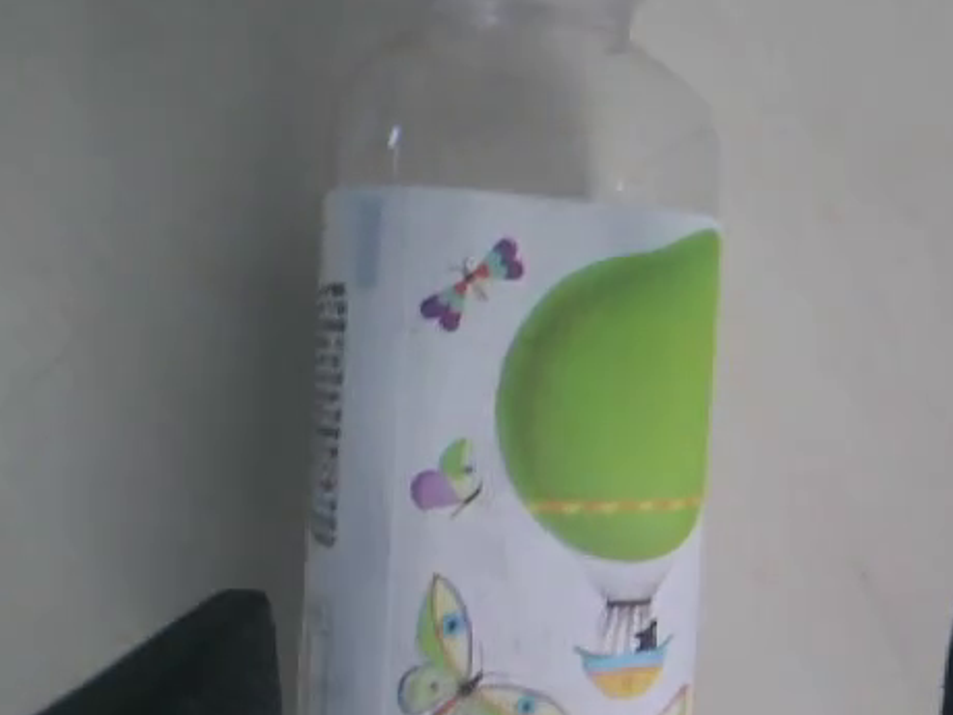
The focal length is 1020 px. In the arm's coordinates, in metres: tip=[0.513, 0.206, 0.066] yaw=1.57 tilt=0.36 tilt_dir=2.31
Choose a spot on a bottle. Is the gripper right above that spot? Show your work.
Bottle: at (523, 583)
Where the gripper would land: (552, 585)
Offset right in the picture ≈ -0.005 m
Offset up in the picture ≈ 0.000 m
Picture right, in the arm's axes = (cos(yaw), sin(yaw)) = (cos(1.57), sin(1.57)) = (0.001, 1.000)
Picture up, in the arm's axes = (-sin(yaw), cos(yaw)) = (-1.000, 0.001)
Move = offset right · picture right + offset up · picture up = -0.005 · (0.001, 1.000) + 0.000 · (-1.000, 0.001) = (0.000, -0.005) m
Goal = tip + move = (0.513, 0.206) + (0.000, -0.005) = (0.513, 0.201) m
Distance to move = √(0.000² + (-0.005)²) = 0.005 m
Lined up (within 0.02 m)? 0.005 < 0.02, so yes
